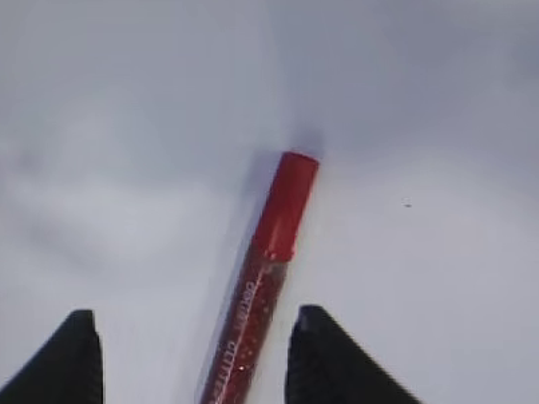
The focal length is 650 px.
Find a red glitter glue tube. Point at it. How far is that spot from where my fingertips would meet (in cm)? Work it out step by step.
Where the fingertips would meet: at (190, 326), depth ≈ 12.1 cm
Red glitter glue tube: at (269, 253), depth ≈ 19.9 cm
Ahead = object depth − fingertip depth = 19.9 − 12.1 = 7.8 cm
Right of the fingertips ≈ 2.3 cm
Down from the fingertips ≈ -0.6 cm
Straight-line distance = √(ahead² + right² + down²) = √(7.8² + 2.3² + (-0.6)²) = 8.2 cm
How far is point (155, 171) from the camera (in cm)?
21.2
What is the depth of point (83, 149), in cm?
21.5
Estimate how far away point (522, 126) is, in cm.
19.2
